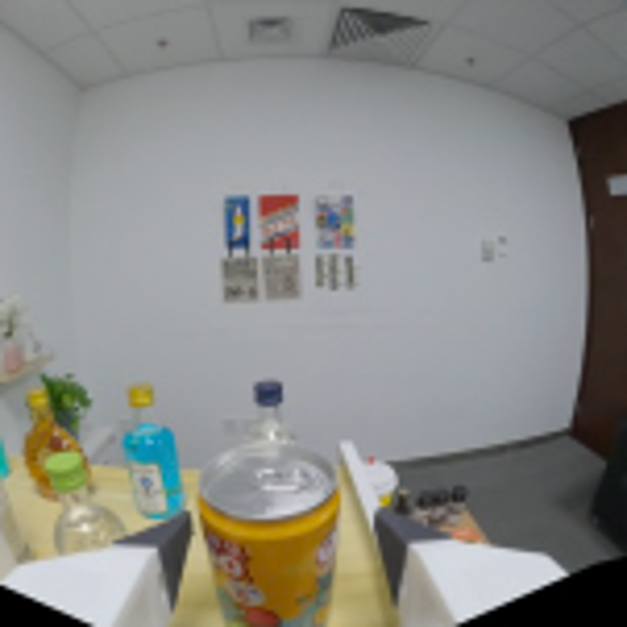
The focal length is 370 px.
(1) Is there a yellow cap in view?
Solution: Yes.
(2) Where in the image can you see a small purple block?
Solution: No small purple block in this image.
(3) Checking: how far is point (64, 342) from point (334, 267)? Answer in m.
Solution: 1.55
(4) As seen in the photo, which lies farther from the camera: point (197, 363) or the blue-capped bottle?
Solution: point (197, 363)
